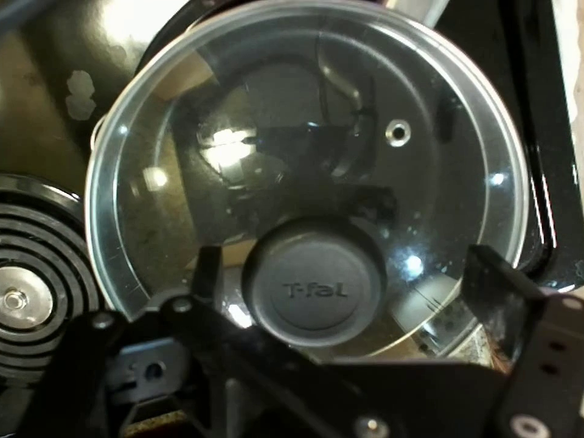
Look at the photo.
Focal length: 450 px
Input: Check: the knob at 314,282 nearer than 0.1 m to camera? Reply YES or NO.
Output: NO
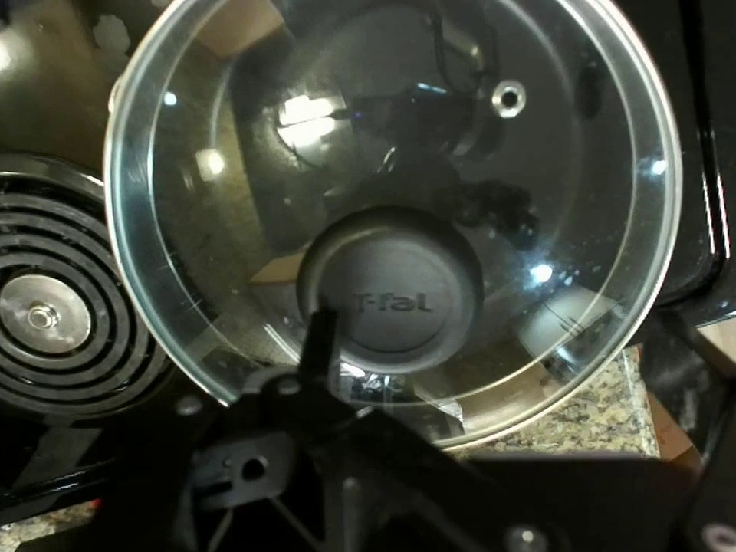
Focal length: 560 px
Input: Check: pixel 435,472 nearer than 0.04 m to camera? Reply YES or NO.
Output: NO
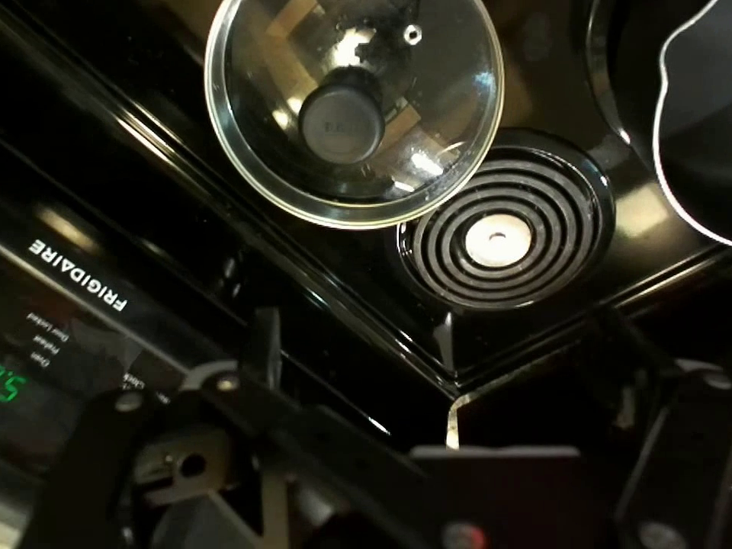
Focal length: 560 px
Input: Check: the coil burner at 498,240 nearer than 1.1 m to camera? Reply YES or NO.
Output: YES
